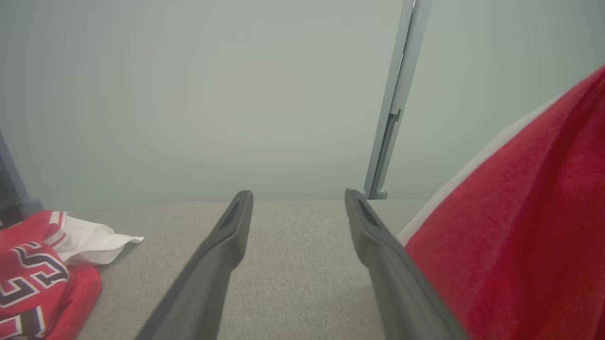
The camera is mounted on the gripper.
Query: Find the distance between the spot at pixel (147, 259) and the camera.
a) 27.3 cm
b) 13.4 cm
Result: a)
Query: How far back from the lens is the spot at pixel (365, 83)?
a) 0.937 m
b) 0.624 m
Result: b)
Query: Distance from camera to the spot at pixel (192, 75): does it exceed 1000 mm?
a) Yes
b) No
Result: b)
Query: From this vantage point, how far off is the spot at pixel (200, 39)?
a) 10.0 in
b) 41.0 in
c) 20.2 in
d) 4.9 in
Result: c)
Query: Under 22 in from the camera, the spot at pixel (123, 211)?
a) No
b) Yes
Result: b)
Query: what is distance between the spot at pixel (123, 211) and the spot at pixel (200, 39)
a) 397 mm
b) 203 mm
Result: a)
